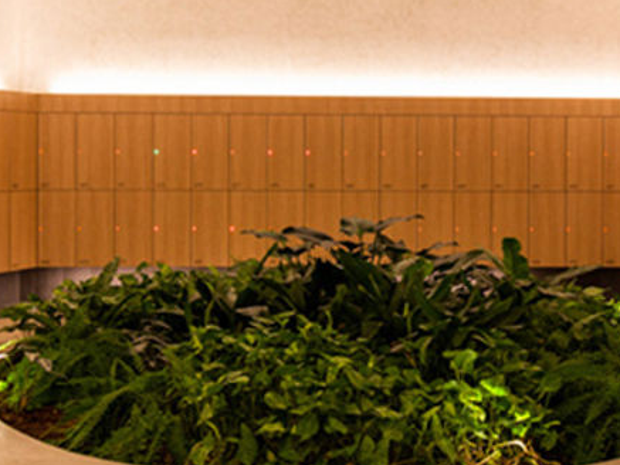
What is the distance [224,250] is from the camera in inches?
446

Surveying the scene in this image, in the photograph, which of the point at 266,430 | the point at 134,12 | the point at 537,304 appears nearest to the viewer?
the point at 266,430

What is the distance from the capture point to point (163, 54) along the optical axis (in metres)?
12.0

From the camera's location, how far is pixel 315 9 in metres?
12.0

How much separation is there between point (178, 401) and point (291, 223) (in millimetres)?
7376

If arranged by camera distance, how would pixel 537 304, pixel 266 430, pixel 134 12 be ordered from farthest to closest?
1. pixel 134 12
2. pixel 537 304
3. pixel 266 430

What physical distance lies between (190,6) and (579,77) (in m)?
4.90

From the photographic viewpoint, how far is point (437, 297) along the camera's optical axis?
16.0 feet

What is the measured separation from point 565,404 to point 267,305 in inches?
66.5

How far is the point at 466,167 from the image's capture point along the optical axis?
37.3ft

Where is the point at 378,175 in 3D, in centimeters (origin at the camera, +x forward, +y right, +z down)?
(1136, 79, -67)

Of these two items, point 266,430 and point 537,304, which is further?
point 537,304

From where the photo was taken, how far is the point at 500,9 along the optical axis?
12.1m

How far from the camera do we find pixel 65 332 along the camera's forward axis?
5147 millimetres

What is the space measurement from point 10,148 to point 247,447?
26.7ft

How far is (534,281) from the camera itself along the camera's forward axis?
536 cm

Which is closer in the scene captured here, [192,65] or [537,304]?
[537,304]

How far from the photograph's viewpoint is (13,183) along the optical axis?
35.9 ft

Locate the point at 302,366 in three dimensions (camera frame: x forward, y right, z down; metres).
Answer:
(3.98, -0.03, 0.54)

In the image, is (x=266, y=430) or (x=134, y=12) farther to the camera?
(x=134, y=12)

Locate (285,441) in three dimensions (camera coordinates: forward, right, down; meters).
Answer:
(3.64, -0.09, 0.78)

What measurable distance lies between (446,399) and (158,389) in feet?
4.02

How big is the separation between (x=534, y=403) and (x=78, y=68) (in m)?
9.08
